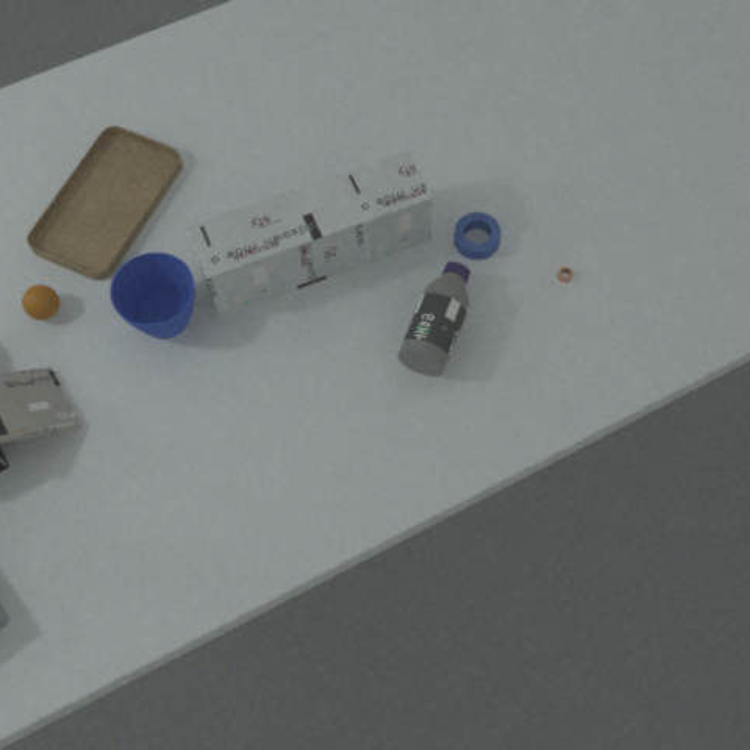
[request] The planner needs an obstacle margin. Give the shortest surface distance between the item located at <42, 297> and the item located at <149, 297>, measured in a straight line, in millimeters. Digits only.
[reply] 77
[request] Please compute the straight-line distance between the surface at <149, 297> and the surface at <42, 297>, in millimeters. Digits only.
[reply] 113
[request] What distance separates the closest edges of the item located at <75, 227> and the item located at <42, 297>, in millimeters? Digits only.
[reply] 36
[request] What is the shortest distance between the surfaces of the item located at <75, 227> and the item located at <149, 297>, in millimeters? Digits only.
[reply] 50
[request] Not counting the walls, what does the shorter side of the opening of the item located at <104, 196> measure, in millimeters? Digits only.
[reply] 104
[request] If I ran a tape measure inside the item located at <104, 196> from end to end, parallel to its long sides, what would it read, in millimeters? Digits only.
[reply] 187
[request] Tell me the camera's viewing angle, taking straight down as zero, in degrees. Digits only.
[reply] 25
